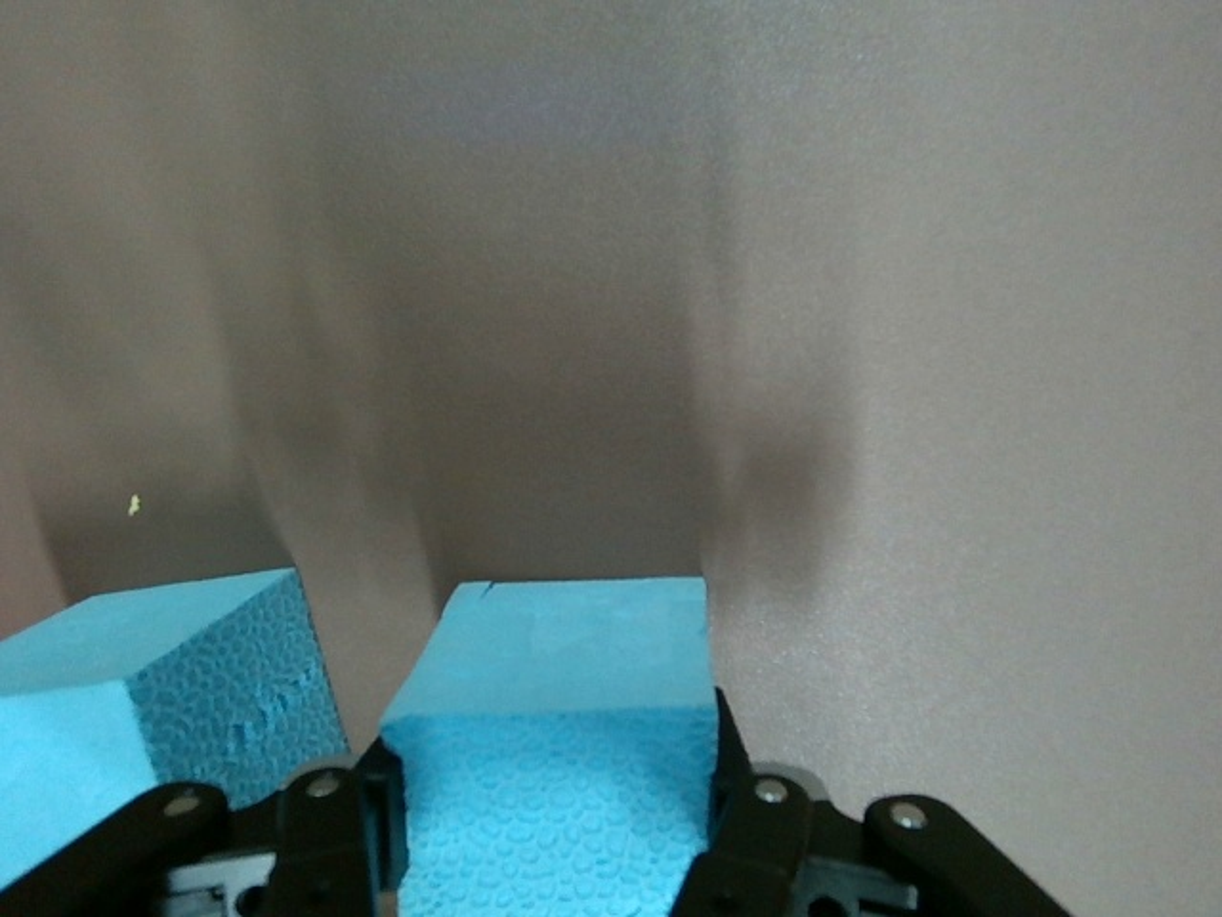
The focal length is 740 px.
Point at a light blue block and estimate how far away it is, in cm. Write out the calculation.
Position in the image: (548, 725)
Edge pixels: (398, 753), (715, 746)
Size in the image = √((715 − 398)² + (753 − 746)²) = 317 px
True size ≈ 5.2 cm
Distance from the camera = focal length × true size ÷ size in the image = 740 × 5.2 ÷ 317 = 12.1 cm
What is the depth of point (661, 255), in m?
0.16
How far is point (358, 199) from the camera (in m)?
0.17
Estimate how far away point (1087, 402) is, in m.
0.16
